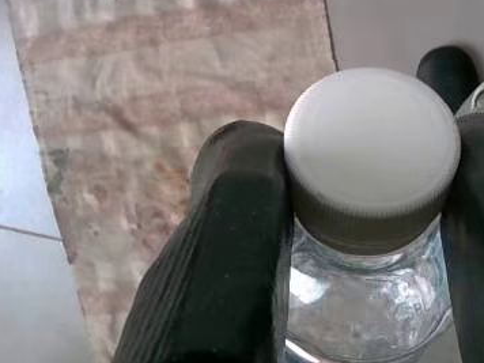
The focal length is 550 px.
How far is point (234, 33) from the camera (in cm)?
66.7
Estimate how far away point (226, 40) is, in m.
0.671
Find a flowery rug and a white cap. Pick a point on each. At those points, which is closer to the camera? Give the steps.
Flowery rug: pixel (169, 22), depth ≈ 67.7 cm
White cap: pixel (371, 135), depth ≈ 8.3 cm
Compare the depths: 8.3 < 67.7
Closer: white cap
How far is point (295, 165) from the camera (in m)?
0.080
